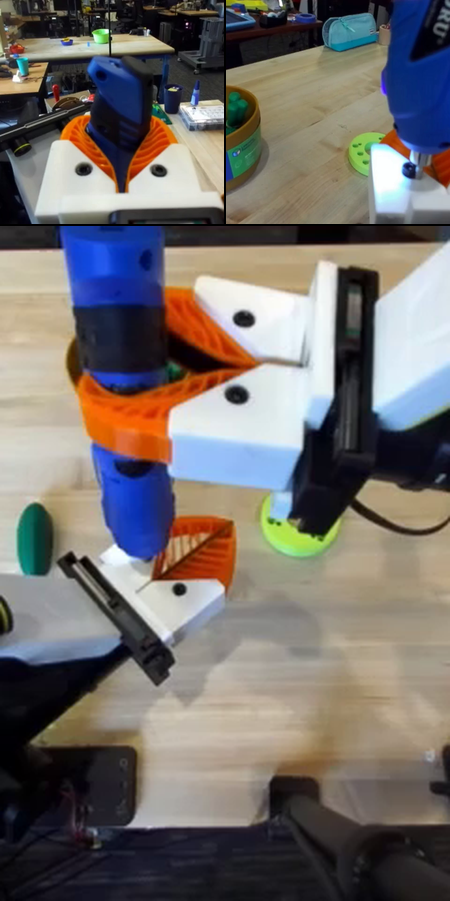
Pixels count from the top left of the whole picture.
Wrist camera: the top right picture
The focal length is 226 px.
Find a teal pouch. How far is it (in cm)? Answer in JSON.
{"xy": [350, 31], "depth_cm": 75.2}
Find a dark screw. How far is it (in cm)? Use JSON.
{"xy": [409, 169], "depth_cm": 11.9}
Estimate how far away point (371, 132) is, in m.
0.395
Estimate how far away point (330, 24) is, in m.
0.718
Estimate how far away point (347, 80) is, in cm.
57.5
